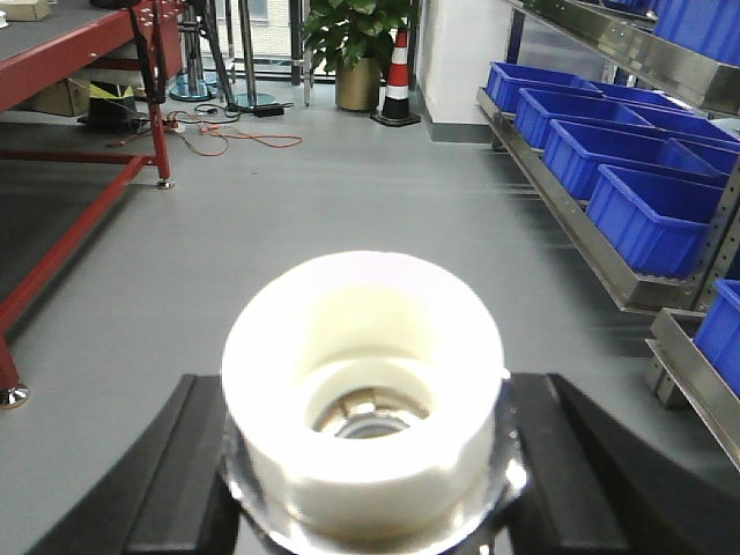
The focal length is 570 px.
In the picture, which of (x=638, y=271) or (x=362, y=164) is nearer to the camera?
(x=638, y=271)

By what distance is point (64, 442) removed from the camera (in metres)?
1.432

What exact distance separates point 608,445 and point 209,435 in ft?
0.213

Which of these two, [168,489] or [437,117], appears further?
[437,117]

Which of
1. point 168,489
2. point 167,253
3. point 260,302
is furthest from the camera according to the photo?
point 167,253

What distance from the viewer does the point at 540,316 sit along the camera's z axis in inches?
75.71

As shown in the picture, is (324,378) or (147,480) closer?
(147,480)

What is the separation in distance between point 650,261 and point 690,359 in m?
0.311

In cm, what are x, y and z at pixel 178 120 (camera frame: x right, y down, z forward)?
(-105.9, -77.1, 324.9)

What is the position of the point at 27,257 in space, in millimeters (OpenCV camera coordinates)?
(-1224, -4, 2098)

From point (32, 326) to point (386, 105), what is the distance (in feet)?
7.360

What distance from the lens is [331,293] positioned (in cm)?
11.4

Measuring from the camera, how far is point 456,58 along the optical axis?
295.8 centimetres

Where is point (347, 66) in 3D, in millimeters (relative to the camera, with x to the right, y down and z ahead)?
(-115, -1082, 3258)

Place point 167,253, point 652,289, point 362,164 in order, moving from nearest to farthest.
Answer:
point 652,289, point 167,253, point 362,164

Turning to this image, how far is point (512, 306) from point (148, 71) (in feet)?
5.407

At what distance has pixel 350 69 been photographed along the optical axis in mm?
3400

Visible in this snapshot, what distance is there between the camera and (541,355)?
5.774ft

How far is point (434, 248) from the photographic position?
2.248 meters

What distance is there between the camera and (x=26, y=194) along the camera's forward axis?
2.507 meters

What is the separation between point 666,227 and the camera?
4.671ft

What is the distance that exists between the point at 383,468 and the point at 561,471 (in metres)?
0.030

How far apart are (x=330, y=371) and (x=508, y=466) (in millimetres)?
37
